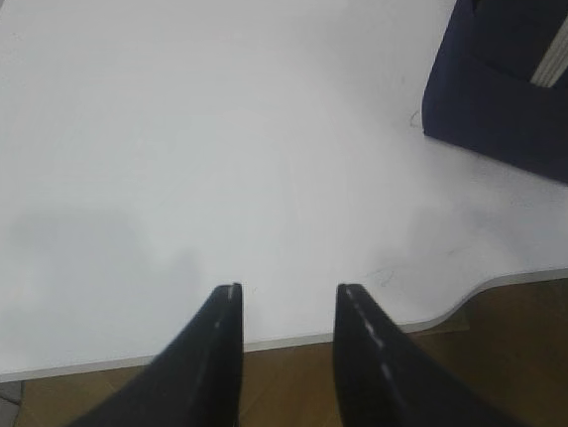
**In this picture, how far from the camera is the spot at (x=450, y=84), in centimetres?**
37.5

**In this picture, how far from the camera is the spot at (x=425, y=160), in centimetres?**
40.2

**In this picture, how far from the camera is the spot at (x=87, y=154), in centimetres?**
44.4

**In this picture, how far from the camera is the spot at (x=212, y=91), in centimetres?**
47.2

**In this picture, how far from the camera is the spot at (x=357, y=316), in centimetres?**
9.9

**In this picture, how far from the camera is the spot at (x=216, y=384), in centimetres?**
8.5

